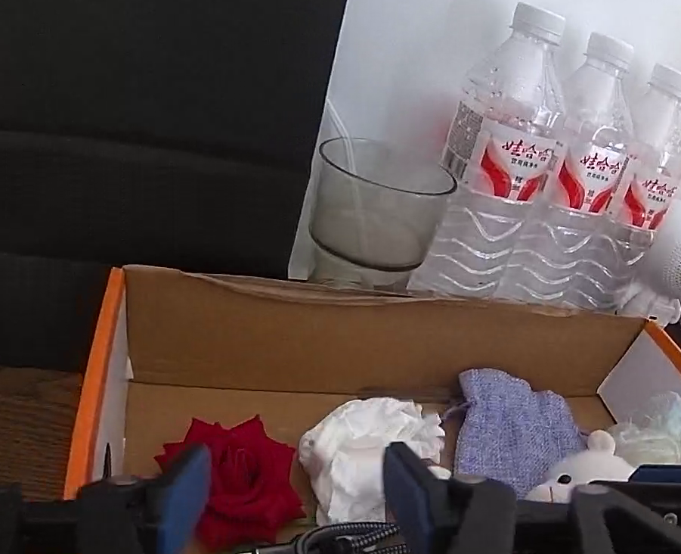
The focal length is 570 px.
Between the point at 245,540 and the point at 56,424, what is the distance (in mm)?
110

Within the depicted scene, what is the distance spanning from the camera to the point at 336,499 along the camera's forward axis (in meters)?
0.228

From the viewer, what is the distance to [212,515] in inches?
7.94

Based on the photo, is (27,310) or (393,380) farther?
(393,380)

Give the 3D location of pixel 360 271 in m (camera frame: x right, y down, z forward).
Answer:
(0.011, -0.003, 0.329)

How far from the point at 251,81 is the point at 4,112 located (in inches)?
4.28

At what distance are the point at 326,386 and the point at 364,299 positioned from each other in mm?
57

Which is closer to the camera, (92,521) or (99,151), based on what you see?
(92,521)

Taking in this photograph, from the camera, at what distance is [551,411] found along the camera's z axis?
12.32 inches

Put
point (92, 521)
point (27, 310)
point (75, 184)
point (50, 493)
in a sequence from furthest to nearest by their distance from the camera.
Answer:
point (27, 310), point (75, 184), point (50, 493), point (92, 521)

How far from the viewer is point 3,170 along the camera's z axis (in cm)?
21.8

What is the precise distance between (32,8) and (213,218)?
0.125 m

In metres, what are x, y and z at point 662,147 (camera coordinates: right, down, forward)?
(0.235, -0.096, 0.356)

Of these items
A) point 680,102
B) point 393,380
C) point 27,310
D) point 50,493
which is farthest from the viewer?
point 680,102

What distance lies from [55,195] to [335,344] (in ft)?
0.511

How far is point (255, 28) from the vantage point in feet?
0.682

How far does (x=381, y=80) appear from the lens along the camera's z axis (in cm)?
34.8

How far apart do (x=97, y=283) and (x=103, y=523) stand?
20.0 centimetres

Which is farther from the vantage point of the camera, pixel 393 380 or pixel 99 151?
pixel 393 380

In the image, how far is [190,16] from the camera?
0.662 ft

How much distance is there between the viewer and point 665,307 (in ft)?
1.406

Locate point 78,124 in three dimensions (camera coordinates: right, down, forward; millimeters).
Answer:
(-110, -67, 216)

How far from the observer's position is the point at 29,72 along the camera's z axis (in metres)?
0.200
